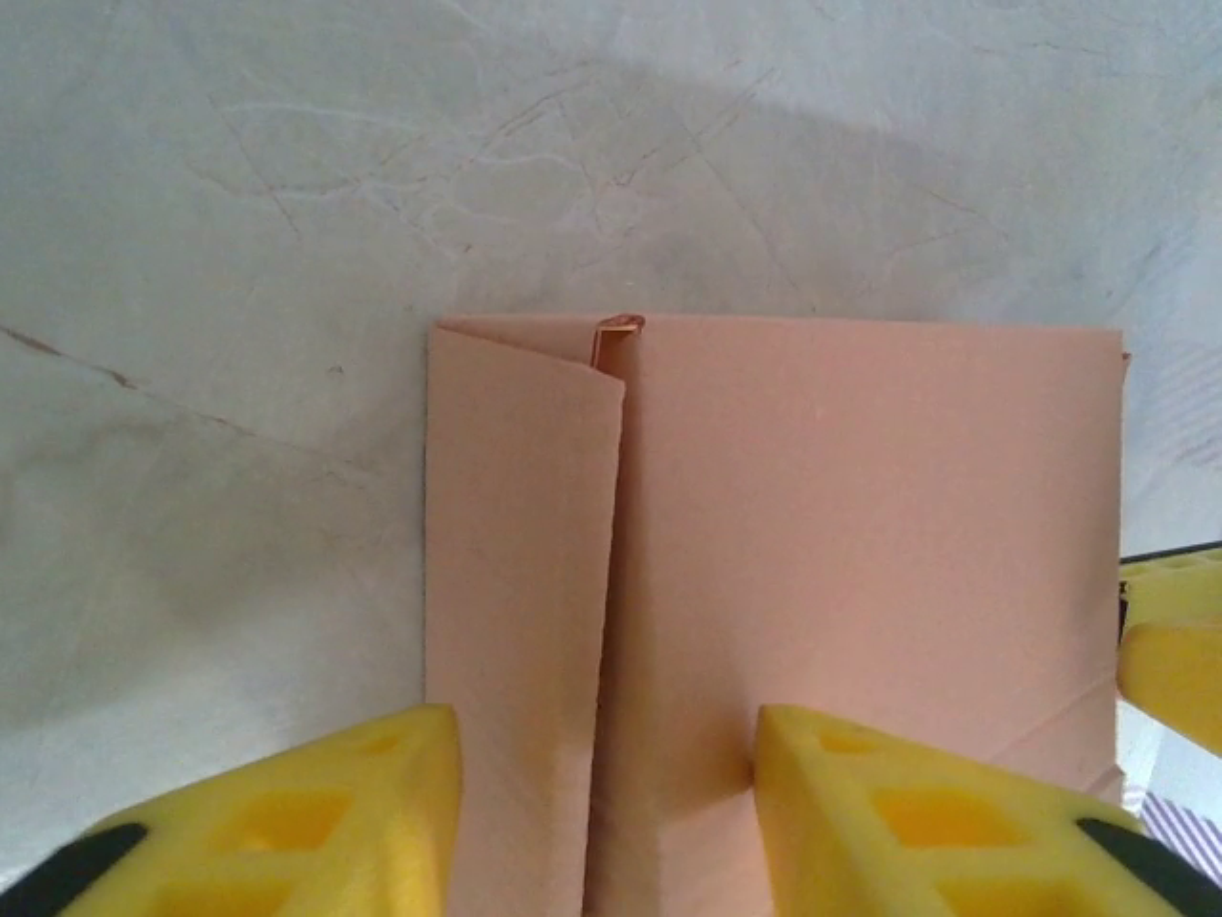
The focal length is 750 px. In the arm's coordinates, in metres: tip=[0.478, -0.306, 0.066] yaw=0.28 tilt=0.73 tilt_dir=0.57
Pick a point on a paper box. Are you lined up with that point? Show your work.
Paper box: pixel (854, 520)
Spot straight below the gripper: (606, 744)
Gap right in the image ~ 0.042 m
Gap up in the image ~ 0.021 m
Image right, in the arm's axes = (cos(yaw), sin(yaw)) = (cos(0.28), sin(0.28)) = (0.961, 0.276)
Image up, in the arm's axes = (-sin(yaw), cos(yaw)) = (-0.276, 0.961)
Move = gap right * image right + gap up * image up = 0.042 * (0.961, 0.276) + 0.021 * (-0.276, 0.961) = (0.035, 0.032) m
Goal = tip + move = (0.478, -0.306) + (0.035, 0.032) = (0.513, -0.274) m
Length of the move = sqrt(0.035**2 + 0.032**2) = 0.047 m
Lined up (within 0.02 m)? 0.047 >= 0.02, so no
